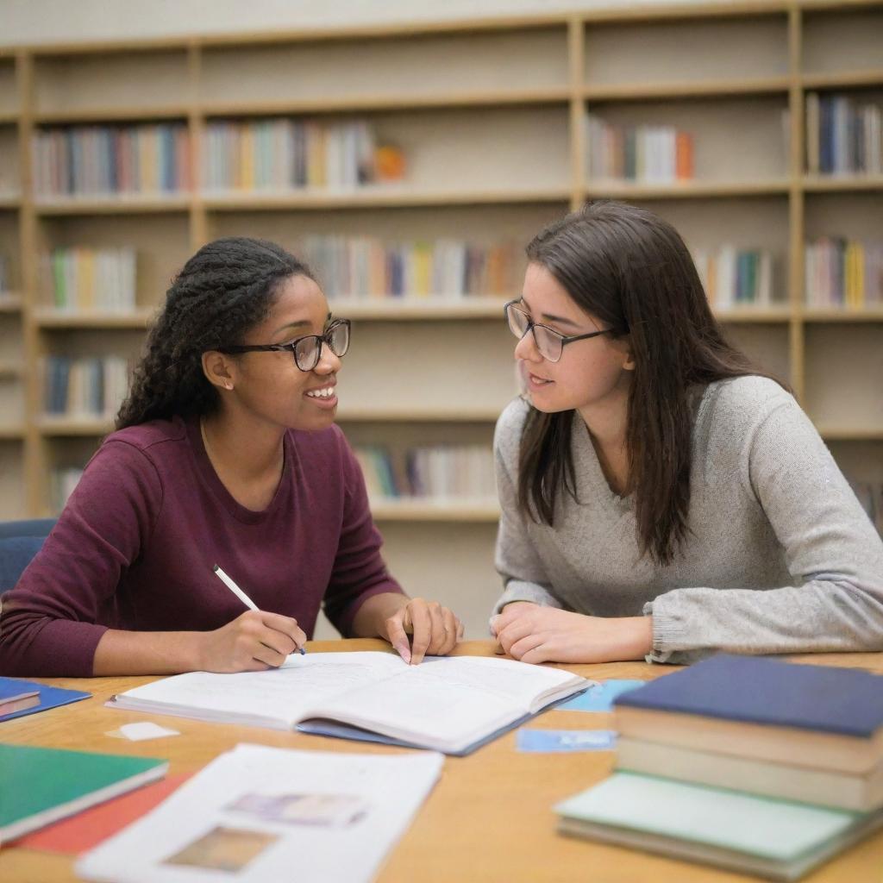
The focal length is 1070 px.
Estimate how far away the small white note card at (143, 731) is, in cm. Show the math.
Opposite edges: (116, 735), (177, 731)
Real size ~ 6.4 cm
Size in pixels = sqrt((177 - 116)**2 + (735 - 731)**2) = 61 px
Distance = focal length * real size / size in pixels = 1070 * 6.4 / 61 = 112.3 cm
